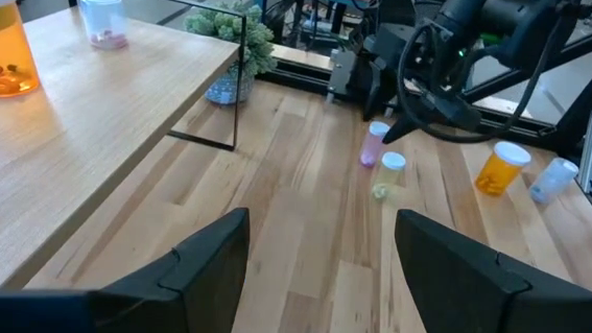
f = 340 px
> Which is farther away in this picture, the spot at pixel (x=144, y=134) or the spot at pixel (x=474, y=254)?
The spot at pixel (x=144, y=134)
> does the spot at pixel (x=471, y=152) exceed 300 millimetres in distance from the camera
Yes
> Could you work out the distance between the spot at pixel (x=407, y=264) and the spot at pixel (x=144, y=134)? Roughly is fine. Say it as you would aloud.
One hundred ninety-four millimetres
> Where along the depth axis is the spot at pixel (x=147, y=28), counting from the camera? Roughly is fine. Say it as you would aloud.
Three hundred sixty-one millimetres
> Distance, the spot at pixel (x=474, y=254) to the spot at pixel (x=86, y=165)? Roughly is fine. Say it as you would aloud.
Two hundred five millimetres
